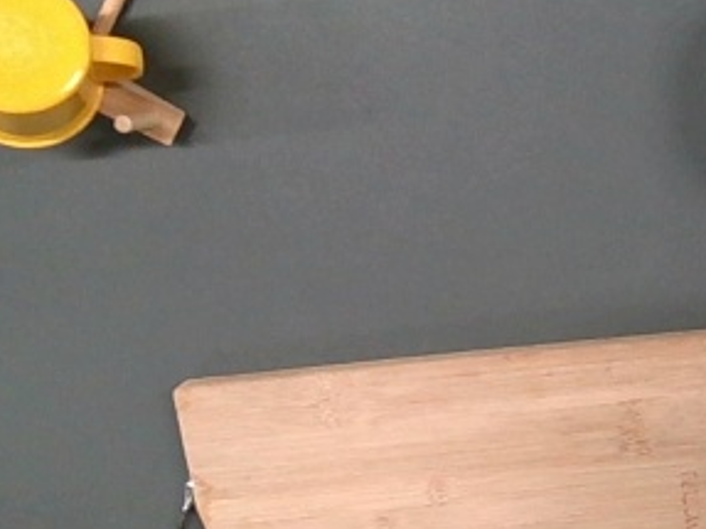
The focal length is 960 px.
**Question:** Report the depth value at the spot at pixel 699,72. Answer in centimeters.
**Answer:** approx. 51.8 cm

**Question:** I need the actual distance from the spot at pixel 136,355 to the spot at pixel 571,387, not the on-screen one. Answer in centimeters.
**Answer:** approx. 26.6 cm

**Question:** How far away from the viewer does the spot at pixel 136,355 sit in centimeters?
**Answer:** approx. 61.3 cm

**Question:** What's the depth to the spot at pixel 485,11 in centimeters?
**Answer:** approx. 53.5 cm

